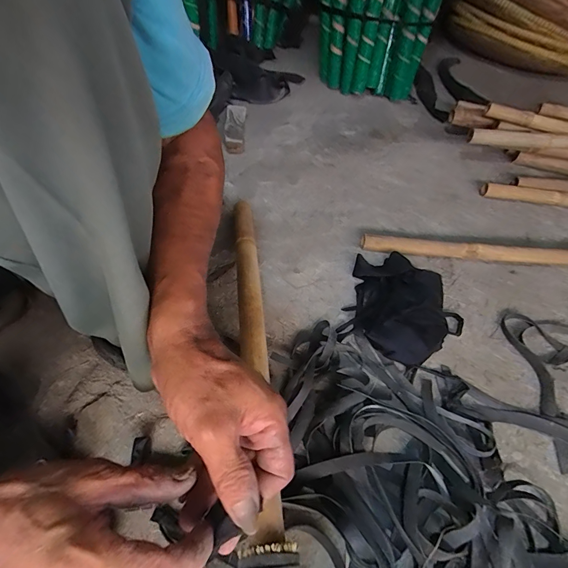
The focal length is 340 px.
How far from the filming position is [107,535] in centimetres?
19.1

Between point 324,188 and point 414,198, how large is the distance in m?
0.20

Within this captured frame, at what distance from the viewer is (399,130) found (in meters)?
0.96

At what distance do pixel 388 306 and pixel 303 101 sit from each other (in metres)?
0.80

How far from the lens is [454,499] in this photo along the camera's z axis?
39.2 cm

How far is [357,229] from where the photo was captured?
67.5 cm

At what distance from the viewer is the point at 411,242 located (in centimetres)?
62.3

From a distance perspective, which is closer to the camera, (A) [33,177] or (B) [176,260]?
(A) [33,177]

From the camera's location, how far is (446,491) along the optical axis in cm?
39.5

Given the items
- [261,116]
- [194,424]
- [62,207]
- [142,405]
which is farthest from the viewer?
[261,116]

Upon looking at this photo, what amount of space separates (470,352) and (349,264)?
239mm

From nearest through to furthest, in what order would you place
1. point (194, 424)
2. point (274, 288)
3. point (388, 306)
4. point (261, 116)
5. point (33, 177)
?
1. point (33, 177)
2. point (194, 424)
3. point (388, 306)
4. point (274, 288)
5. point (261, 116)

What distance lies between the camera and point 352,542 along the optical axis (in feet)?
1.15

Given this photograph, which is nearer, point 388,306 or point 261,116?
point 388,306

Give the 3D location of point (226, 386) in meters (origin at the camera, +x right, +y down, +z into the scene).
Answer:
(-0.038, 0.066, 0.221)

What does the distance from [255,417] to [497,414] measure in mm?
412

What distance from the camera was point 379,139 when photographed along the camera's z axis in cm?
90.4

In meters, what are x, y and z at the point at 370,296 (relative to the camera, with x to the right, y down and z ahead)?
(0.141, 0.020, 0.555)

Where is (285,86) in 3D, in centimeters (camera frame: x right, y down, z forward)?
(0.4, -60.7, 104.4)

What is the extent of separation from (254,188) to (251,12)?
33.91 inches

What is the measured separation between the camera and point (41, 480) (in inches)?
8.24

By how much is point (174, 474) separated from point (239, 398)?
7.5cm

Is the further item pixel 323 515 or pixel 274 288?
pixel 274 288
